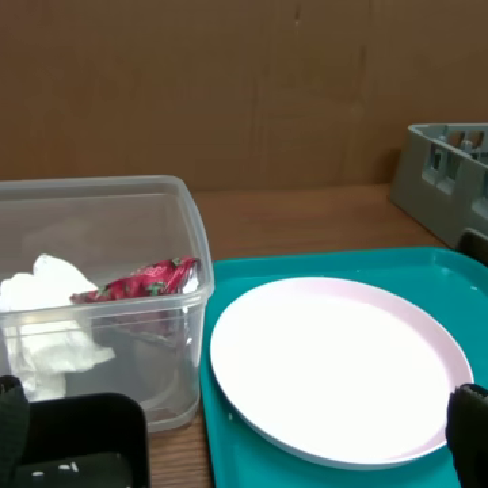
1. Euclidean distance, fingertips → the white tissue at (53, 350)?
17.7cm
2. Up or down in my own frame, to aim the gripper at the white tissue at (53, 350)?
down
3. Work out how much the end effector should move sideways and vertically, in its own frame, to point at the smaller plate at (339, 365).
right 7.5cm, then down 15.4cm
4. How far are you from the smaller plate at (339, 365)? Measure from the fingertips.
25.4cm
